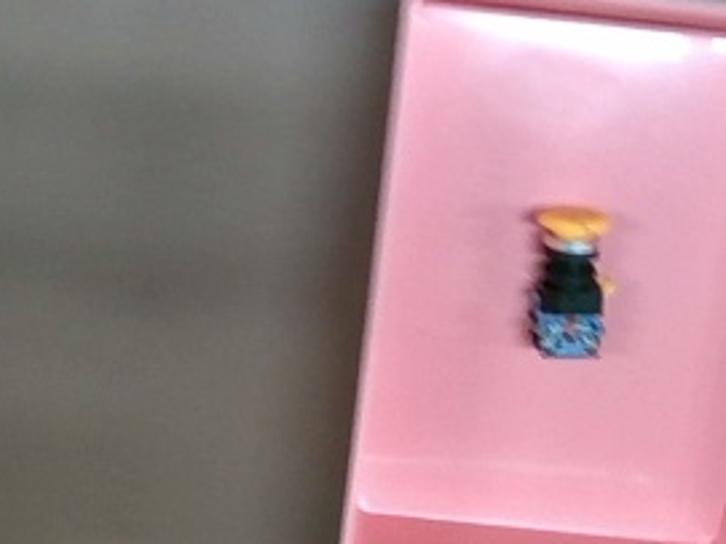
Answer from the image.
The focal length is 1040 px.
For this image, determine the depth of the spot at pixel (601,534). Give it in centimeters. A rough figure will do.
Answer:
64 centimeters
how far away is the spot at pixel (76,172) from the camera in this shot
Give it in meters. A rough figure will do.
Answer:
0.57 meters
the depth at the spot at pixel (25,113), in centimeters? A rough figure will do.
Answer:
56 centimeters
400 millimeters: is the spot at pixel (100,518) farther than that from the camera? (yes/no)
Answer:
yes
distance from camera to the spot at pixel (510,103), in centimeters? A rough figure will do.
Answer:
57 centimeters
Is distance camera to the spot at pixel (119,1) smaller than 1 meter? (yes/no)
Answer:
yes
